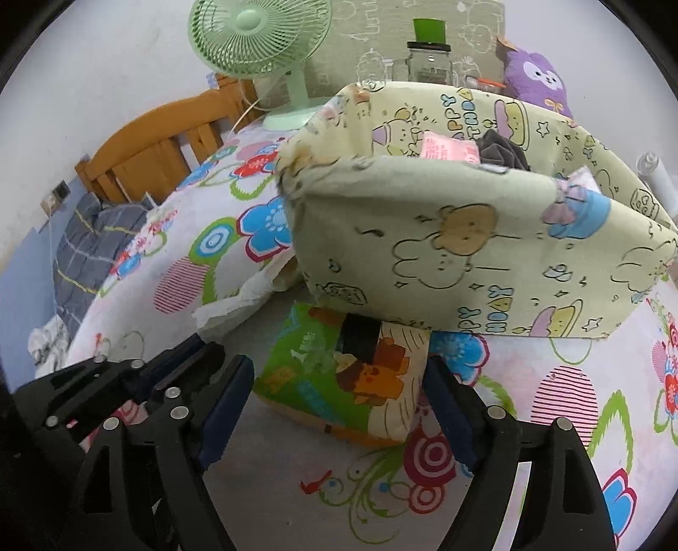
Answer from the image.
> I want to know how far the pink packet @ x=448, y=148 is from the camera.
A: 7.8 cm
B: 13.6 cm
B: 13.6 cm
> Find out if the surface at x=468, y=160 is farther than 7 cm from the camera
A: No
B: Yes
B: Yes
> How much distance separates the camera from the surface at x=130, y=261?
A: 23.1 cm
B: 39.0 cm
A: 23.1 cm
